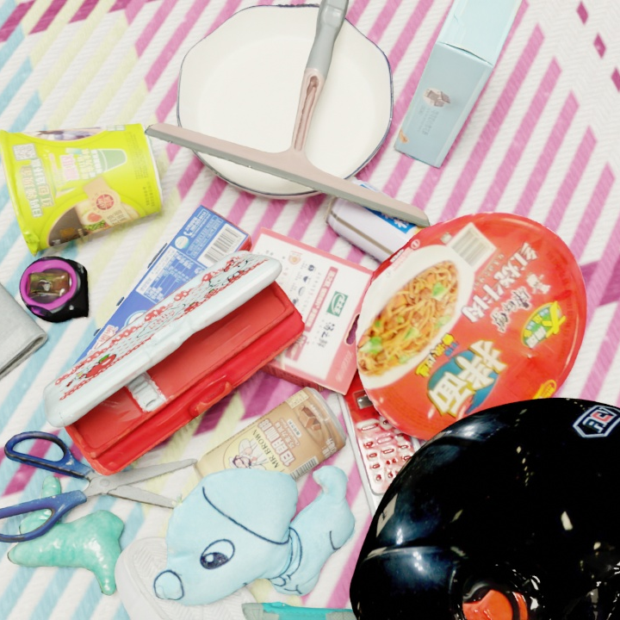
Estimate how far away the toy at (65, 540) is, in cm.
63.6
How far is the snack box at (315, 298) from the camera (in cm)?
68.2
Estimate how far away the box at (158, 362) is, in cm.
59.1
